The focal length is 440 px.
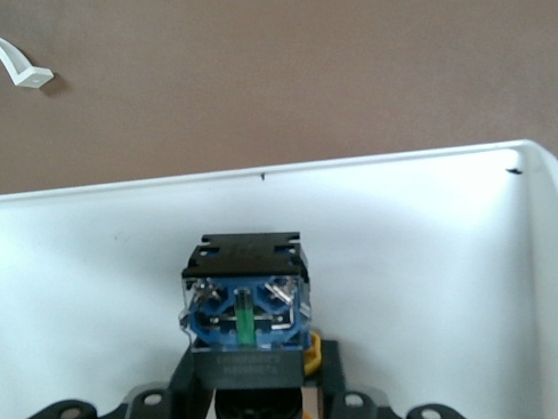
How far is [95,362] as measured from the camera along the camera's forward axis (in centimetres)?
22.0

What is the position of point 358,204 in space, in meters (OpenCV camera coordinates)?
(0.033, -0.002, 0.181)

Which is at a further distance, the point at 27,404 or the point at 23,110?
the point at 23,110

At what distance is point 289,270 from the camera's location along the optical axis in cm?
12.4

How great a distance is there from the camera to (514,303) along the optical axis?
17.6 cm

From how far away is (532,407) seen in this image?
7.09 inches

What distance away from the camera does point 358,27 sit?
362mm

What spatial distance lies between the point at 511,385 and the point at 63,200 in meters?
0.217

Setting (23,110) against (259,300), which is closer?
(259,300)

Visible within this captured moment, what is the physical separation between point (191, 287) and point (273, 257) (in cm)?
2.5

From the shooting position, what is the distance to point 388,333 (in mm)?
190

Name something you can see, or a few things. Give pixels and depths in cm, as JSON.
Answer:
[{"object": "button", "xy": [243, 311], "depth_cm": 12.5}]

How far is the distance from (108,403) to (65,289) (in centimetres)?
6.0

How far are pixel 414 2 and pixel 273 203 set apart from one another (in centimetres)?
25.7

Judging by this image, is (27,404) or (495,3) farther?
(495,3)

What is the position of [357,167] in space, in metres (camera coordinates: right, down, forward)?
(0.032, -0.017, 0.180)

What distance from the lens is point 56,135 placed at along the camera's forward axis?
43.3cm

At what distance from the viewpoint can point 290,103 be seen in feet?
1.246
